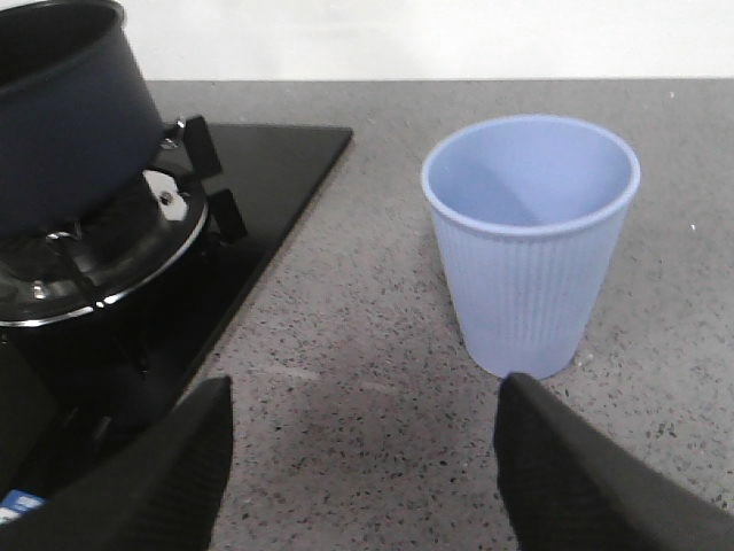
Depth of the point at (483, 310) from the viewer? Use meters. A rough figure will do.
approx. 0.24 meters
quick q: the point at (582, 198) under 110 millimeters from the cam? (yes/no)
no
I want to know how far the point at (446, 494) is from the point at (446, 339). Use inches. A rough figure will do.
approx. 3 inches
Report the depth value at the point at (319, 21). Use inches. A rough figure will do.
approx. 21 inches
